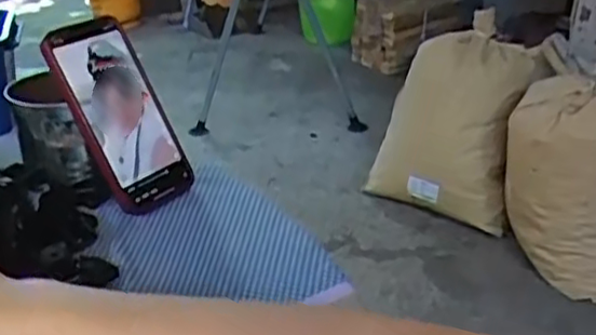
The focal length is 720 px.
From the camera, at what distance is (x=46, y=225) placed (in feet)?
1.77

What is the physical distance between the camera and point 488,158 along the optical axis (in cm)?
203.1

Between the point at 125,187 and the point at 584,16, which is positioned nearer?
the point at 125,187

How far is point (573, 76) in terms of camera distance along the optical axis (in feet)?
5.98

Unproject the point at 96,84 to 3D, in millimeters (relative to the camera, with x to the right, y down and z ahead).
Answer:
(-166, -68, 601)

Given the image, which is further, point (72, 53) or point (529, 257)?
point (529, 257)

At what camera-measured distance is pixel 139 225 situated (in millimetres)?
584

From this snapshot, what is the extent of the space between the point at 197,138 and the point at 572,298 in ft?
5.31

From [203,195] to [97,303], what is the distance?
300mm

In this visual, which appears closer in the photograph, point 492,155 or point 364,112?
point 492,155

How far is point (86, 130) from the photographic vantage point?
59.3 centimetres

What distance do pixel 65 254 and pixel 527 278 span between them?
1557mm

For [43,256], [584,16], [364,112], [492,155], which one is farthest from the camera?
[364,112]

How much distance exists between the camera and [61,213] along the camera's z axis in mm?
560

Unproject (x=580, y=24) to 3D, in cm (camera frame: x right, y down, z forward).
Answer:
(92.5, -46.8, 236.2)

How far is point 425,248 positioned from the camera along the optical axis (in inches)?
77.94

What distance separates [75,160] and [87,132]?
6.6 cm

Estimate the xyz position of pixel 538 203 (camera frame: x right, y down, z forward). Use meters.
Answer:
(0.599, 0.090, 1.782)

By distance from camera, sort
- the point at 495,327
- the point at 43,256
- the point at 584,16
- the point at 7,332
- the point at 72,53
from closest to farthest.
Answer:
the point at 7,332
the point at 43,256
the point at 72,53
the point at 495,327
the point at 584,16

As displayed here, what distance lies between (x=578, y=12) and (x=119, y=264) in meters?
2.18

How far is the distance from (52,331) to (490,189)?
1.83 meters

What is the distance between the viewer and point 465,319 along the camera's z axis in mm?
1757

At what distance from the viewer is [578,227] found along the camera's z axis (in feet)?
5.74
